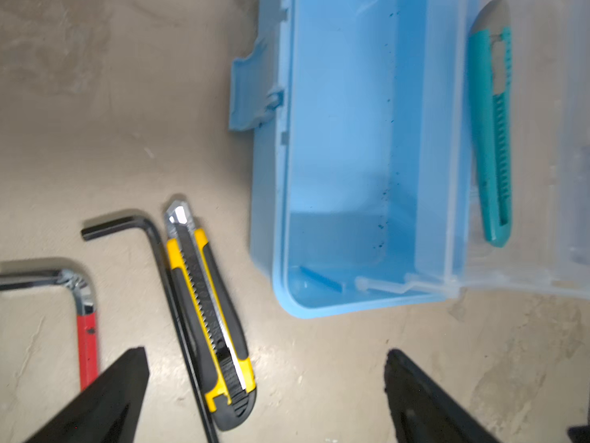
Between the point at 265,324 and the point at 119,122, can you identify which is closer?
the point at 119,122

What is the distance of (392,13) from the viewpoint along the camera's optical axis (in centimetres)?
26.6

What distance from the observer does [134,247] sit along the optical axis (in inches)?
7.06

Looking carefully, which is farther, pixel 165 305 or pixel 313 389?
pixel 313 389

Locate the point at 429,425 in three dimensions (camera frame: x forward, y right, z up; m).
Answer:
(0.076, 0.034, -0.049)

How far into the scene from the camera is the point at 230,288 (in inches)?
8.34

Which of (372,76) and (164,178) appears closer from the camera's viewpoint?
(164,178)

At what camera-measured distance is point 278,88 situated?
144 mm

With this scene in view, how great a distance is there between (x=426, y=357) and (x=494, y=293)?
12.4cm

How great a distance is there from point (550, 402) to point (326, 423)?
369mm

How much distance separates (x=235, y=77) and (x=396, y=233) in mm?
194

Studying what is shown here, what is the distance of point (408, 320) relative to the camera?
0.985 ft

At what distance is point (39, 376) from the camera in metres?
0.159

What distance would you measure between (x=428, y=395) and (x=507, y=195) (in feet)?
0.638

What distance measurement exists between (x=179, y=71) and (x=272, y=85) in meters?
0.090

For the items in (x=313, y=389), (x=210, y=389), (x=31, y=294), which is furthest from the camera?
(x=313, y=389)

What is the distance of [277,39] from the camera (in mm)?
142

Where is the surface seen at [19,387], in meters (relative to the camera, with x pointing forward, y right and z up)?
(0.154, -0.175, -0.098)

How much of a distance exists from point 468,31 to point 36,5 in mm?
283

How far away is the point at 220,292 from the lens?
0.639 ft

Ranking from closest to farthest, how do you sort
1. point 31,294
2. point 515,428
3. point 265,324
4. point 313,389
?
point 31,294 < point 265,324 < point 313,389 < point 515,428

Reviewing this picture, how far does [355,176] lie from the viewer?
256 mm

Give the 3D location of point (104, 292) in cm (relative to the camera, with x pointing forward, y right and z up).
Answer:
(17.2, -13.1, -4.5)
